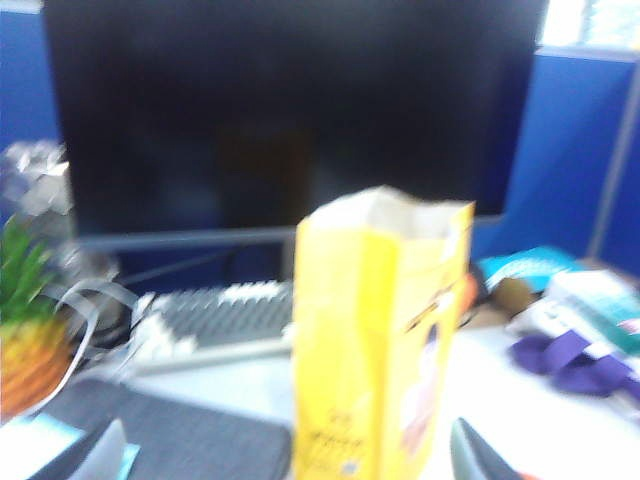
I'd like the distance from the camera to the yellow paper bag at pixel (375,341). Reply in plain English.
The yellow paper bag at pixel (375,341) lies at roughly 33.4 centimeters from the camera.
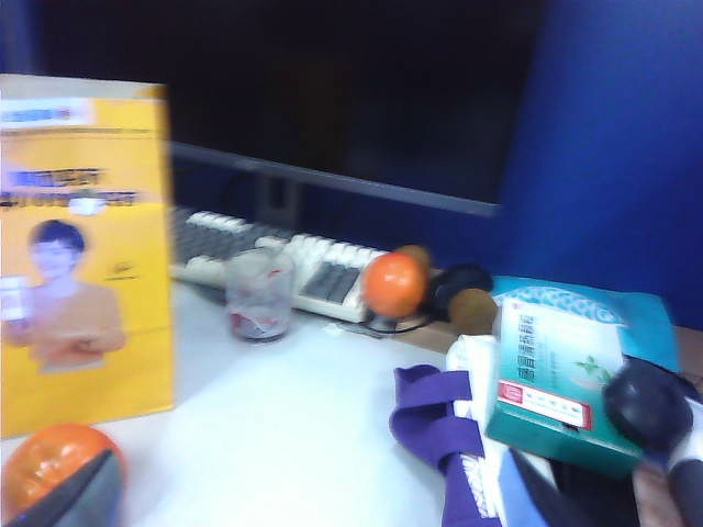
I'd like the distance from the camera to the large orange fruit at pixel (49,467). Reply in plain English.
The large orange fruit at pixel (49,467) lies at roughly 31.6 centimeters from the camera.
